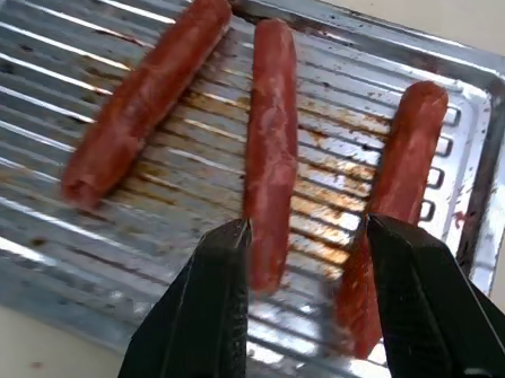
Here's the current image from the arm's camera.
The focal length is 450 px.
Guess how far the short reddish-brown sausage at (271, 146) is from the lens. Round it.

In camera coordinates, the short reddish-brown sausage at (271, 146) has a depth of 14 cm.

